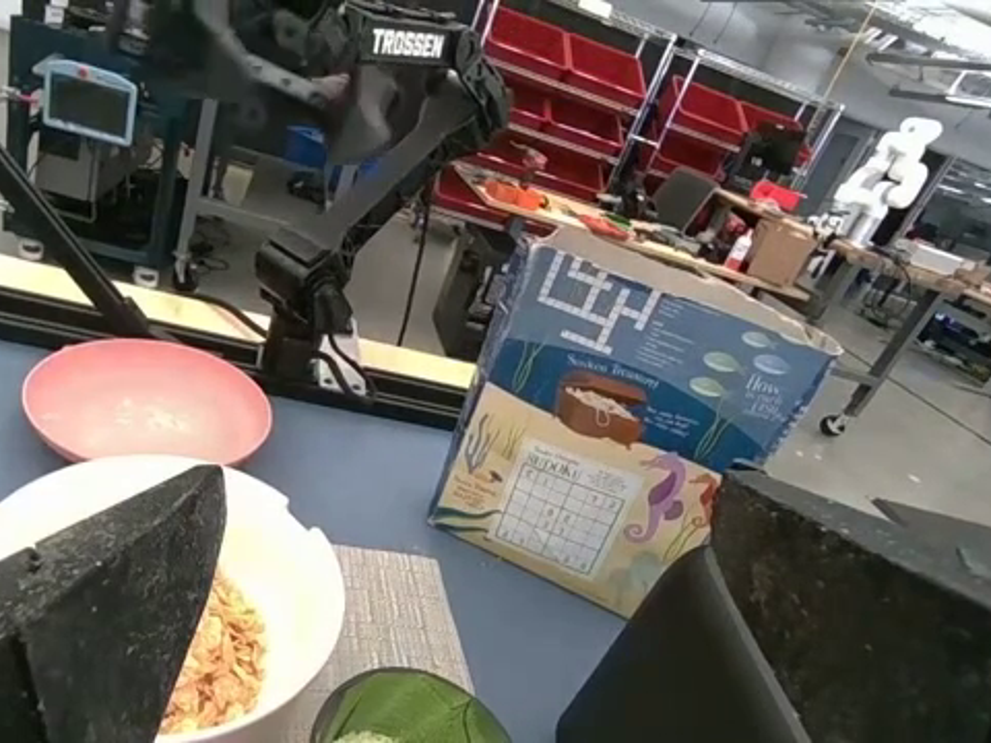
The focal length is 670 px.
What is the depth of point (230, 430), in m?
0.561
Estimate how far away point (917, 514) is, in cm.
291.0
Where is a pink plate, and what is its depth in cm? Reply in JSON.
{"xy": [126, 395], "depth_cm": 56.8}
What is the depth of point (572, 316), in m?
0.442
